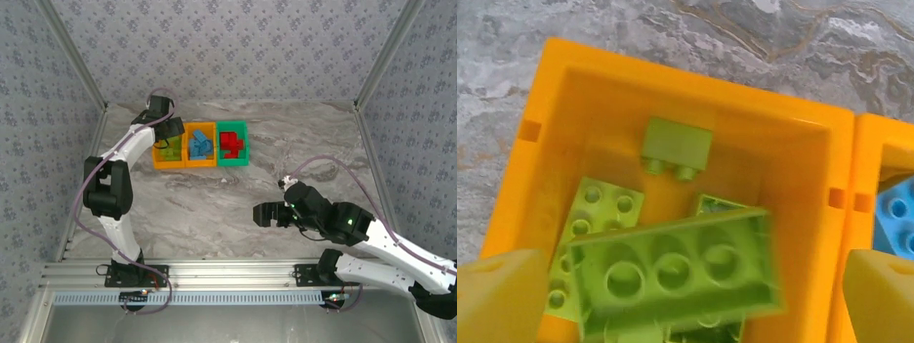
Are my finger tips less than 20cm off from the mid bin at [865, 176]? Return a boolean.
True
